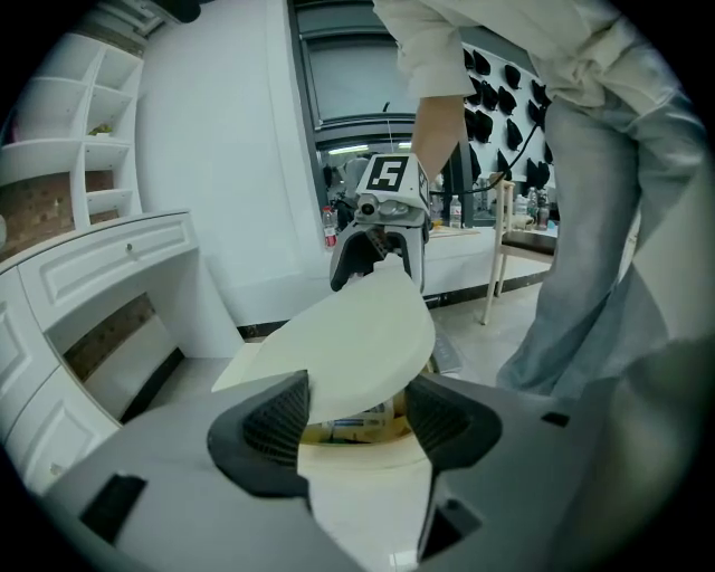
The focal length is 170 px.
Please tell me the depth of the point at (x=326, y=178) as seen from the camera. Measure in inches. 35.9 inches
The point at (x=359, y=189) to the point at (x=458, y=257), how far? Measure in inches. 30.2 inches
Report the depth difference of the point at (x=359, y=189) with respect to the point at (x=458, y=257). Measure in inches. -22.2 inches
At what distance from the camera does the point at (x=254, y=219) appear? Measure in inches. 26.0 inches
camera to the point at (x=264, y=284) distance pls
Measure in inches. 31.1 inches
